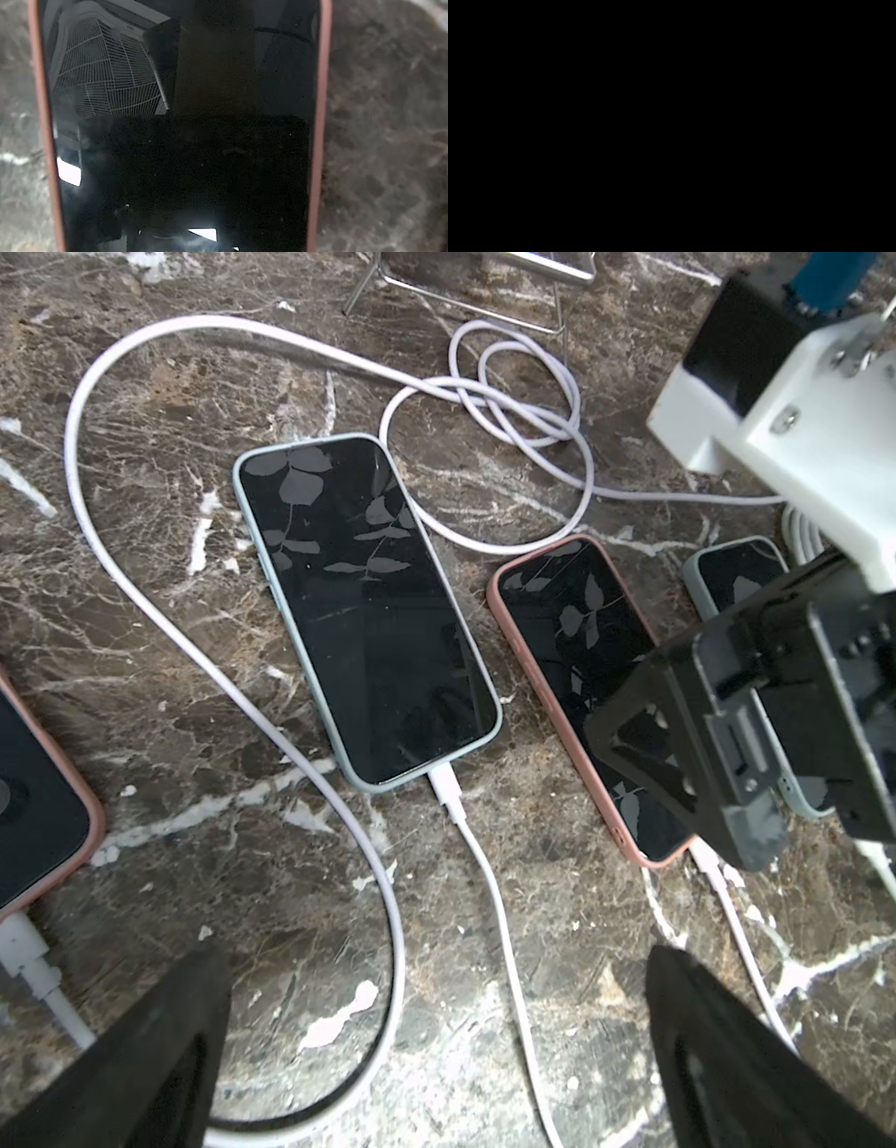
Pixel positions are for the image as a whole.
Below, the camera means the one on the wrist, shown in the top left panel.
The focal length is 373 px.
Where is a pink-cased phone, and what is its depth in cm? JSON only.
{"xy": [184, 142], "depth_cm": 10.4}
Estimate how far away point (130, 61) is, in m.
0.099
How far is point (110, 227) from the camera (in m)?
0.110
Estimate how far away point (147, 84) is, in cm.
10.0
